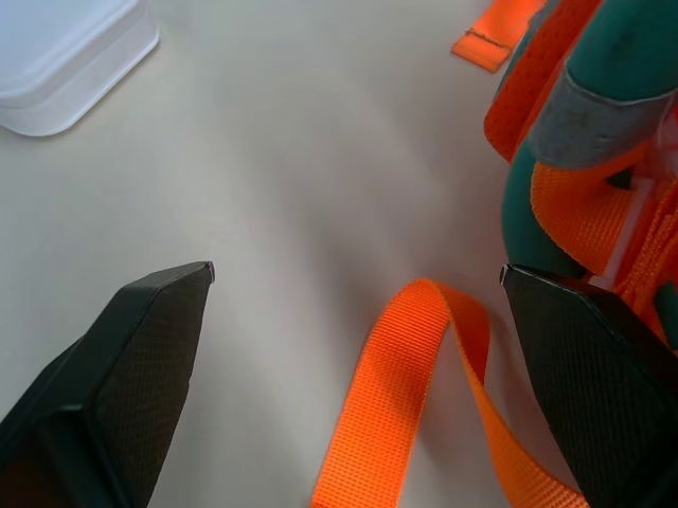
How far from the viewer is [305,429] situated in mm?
122

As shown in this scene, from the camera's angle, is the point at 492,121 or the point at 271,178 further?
the point at 271,178

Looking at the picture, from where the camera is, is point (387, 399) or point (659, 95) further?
point (387, 399)

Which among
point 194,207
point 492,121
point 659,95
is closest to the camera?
point 659,95

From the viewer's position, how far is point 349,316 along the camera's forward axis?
0.138m

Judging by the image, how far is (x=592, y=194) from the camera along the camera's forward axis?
0.088m

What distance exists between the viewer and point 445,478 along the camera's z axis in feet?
0.366

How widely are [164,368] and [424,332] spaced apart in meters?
0.081

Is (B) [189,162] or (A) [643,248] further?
(B) [189,162]

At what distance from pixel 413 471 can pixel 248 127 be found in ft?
0.490

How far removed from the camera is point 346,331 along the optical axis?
0.135 m

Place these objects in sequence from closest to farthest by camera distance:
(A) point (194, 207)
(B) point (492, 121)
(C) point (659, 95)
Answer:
(C) point (659, 95), (B) point (492, 121), (A) point (194, 207)

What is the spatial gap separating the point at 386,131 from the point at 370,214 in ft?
0.146

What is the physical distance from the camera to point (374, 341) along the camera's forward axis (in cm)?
13.1

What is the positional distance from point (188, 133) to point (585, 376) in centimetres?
17.4

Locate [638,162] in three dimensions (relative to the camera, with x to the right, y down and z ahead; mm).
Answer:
(61, -18, 82)

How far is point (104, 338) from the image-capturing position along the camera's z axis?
0.203ft

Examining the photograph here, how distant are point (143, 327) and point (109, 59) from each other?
17.2 cm

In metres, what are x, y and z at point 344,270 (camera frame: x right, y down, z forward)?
(0.004, 0.006, 0.148)

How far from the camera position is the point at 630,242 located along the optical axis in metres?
0.087

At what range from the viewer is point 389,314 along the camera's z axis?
0.134 metres

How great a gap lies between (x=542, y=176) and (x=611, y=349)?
4.0 centimetres

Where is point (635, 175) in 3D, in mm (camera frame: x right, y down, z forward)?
(63, -16, 86)
